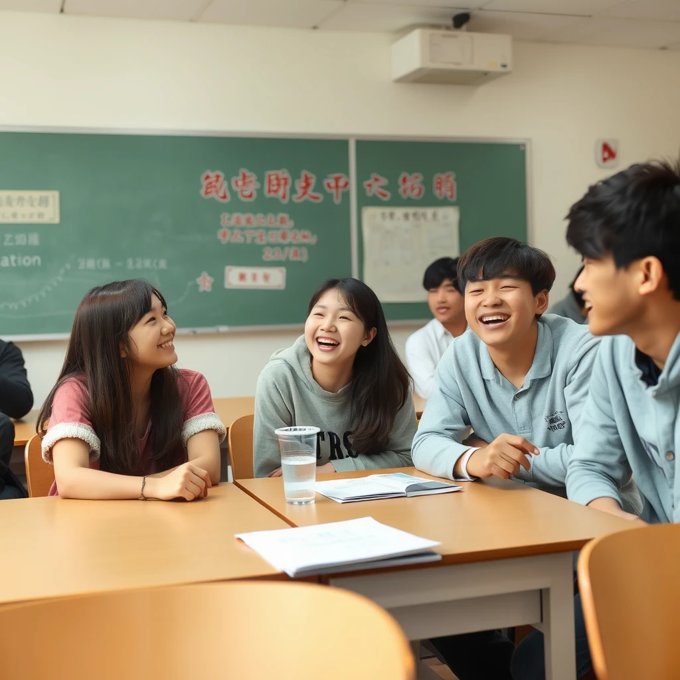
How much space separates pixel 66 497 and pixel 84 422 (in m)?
0.20

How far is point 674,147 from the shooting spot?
4.82m

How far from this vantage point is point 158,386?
2.07 m

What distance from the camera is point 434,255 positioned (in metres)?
4.38

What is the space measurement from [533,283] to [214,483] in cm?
92

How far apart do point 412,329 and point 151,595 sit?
3.64 metres

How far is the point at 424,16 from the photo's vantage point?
4.07 m

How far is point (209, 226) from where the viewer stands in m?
4.04

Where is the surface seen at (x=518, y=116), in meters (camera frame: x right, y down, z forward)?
(1.01, -1.26, 4.52)

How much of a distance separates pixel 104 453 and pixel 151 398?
8.1 inches

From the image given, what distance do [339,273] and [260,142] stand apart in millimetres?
788

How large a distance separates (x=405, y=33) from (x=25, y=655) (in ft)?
13.3

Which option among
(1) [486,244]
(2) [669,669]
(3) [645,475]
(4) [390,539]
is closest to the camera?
(2) [669,669]

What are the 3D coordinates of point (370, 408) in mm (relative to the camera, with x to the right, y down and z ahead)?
(84, 189, 2219)

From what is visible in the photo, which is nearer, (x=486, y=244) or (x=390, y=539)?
(x=390, y=539)

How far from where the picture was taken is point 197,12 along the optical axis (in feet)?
12.6

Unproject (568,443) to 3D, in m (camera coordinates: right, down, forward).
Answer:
(0.55, 0.25, 1.91)

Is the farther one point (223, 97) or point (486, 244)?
point (223, 97)

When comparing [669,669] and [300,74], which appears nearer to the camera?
[669,669]

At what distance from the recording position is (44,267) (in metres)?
3.80

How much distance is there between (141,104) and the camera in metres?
3.89

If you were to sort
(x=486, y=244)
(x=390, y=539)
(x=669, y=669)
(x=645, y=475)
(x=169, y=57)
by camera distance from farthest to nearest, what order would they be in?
(x=169, y=57) → (x=486, y=244) → (x=645, y=475) → (x=390, y=539) → (x=669, y=669)

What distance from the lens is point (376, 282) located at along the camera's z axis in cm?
429
